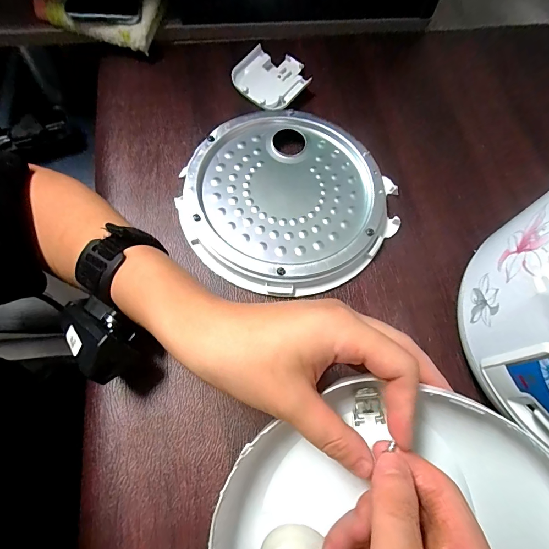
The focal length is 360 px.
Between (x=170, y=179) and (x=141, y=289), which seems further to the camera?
(x=170, y=179)

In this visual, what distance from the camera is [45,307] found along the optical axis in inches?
16.41

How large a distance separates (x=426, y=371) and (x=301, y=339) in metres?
0.08

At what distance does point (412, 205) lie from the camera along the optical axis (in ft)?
1.19

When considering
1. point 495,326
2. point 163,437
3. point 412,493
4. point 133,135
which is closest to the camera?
point 412,493

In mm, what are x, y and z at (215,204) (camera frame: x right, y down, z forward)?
(-55, -64, 329)

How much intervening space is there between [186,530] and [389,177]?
1.153ft

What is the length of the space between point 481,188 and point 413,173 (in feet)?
0.24

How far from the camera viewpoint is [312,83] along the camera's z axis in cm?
39.6

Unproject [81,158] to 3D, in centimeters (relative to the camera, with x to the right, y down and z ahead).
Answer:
(-26.7, -16.1, 49.3)

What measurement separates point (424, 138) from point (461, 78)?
4.61 inches

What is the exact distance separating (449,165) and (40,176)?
0.39 m

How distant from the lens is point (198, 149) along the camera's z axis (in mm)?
346

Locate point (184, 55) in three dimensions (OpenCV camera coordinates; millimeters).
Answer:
(-109, -266, 431)

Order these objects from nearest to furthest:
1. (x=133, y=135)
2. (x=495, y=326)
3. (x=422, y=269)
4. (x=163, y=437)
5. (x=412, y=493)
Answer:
1. (x=412, y=493)
2. (x=495, y=326)
3. (x=163, y=437)
4. (x=422, y=269)
5. (x=133, y=135)

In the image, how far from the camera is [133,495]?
0.25 meters

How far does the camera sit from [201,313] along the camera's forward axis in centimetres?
19.3

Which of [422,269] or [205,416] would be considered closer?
[205,416]

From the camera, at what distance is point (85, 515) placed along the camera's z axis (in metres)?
0.25

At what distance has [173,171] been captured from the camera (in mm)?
357

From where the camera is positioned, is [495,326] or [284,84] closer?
[495,326]

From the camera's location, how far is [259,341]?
0.583 feet

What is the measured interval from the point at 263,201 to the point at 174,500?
0.820 feet
